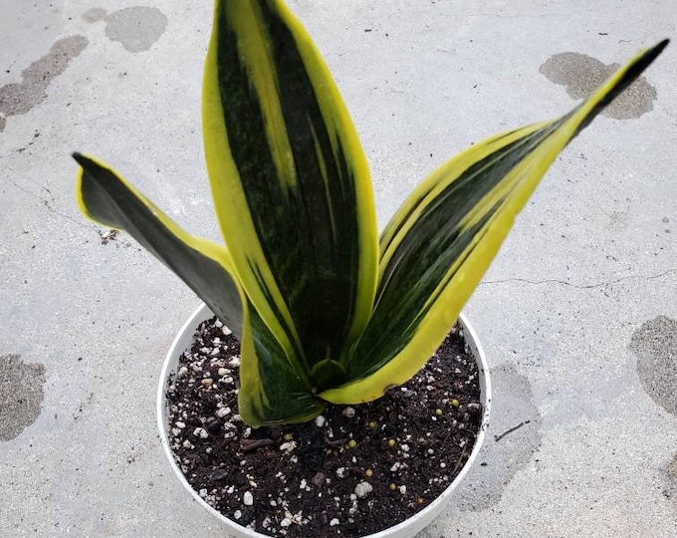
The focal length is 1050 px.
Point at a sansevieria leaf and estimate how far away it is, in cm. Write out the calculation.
Pixel: (455, 241)
Edges: (330, 400), (664, 41)
Span in pixels = sqrt((664 - 330)^2 + (400 - 41)^2) = 490 px
Real span: about 21.0 cm
Distance from the camera = focal length * real span / span in pixels = 1050 * 21.0 / 490 = 45.0 cm
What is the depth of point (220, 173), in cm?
45.4
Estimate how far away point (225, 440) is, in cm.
55.7
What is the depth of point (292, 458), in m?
0.54
